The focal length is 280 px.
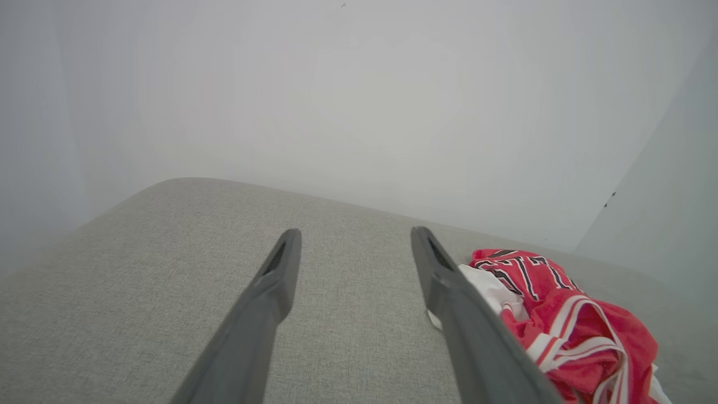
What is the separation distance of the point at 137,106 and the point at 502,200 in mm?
882

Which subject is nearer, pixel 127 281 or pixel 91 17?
pixel 127 281

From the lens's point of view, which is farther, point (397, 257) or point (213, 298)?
point (397, 257)

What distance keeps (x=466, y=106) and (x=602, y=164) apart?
417mm

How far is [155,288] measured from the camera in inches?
10.34

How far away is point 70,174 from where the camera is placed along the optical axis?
63.4 cm

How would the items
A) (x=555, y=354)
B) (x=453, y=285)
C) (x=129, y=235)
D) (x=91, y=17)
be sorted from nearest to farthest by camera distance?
(x=453, y=285)
(x=555, y=354)
(x=129, y=235)
(x=91, y=17)

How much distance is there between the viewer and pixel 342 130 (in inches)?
24.14

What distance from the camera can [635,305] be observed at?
375 millimetres

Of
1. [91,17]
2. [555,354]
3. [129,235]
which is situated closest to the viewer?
[555,354]

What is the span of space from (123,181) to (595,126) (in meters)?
1.143

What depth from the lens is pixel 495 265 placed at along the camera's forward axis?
322 mm

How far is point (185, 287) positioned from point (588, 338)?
382 mm

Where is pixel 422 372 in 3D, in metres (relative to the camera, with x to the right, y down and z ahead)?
(0.058, 0.158, 0.241)

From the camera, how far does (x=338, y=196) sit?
67.7 centimetres

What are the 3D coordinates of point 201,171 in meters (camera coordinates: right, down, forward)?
(-0.362, -0.052, 0.638)

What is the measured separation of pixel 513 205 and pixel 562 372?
0.578 metres

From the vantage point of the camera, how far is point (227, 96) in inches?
22.52

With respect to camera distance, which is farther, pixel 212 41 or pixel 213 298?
pixel 212 41

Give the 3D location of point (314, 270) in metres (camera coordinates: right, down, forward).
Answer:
(-0.050, 0.090, 0.326)

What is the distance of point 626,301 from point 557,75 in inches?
18.46

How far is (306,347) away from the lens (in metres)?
0.241

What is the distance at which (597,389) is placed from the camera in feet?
0.720
